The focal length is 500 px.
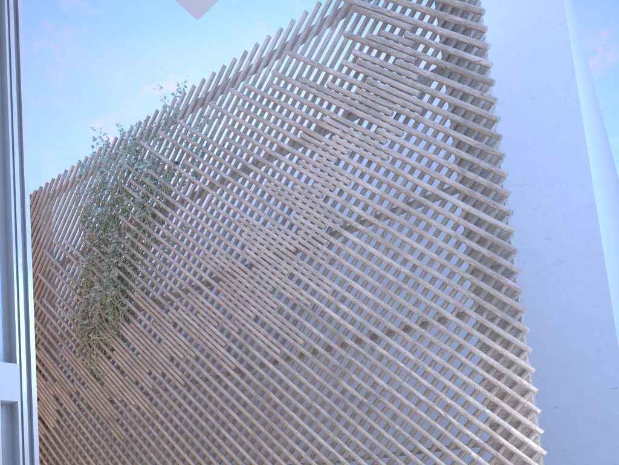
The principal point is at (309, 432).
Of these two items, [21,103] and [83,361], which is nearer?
[21,103]

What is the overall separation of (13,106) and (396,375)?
7.73ft

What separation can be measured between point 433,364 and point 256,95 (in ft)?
8.51

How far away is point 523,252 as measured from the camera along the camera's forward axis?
368 cm

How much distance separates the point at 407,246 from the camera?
14.0 ft

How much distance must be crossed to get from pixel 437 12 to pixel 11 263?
2881mm

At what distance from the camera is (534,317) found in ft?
11.9

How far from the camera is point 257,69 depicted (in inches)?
155

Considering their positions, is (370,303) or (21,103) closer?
(21,103)

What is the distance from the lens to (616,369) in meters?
3.31

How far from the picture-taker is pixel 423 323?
3.11m

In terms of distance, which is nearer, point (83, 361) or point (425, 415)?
point (425, 415)

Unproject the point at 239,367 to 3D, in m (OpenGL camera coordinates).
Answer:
(-0.52, 0.49, -3.71)

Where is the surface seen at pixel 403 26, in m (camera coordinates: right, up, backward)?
(0.59, 2.56, -3.14)

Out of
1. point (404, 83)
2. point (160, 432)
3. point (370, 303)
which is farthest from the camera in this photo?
point (160, 432)

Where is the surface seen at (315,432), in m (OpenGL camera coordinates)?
(0.04, 0.00, -3.37)

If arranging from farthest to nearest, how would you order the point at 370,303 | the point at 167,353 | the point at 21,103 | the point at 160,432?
the point at 160,432, the point at 370,303, the point at 167,353, the point at 21,103

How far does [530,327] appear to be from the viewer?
3.64 meters

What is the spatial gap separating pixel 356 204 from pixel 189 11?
66.8 inches

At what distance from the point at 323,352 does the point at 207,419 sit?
1169 mm

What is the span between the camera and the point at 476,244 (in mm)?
2853

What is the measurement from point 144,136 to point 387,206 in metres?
2.64

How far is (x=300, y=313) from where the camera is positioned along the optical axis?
3.53m
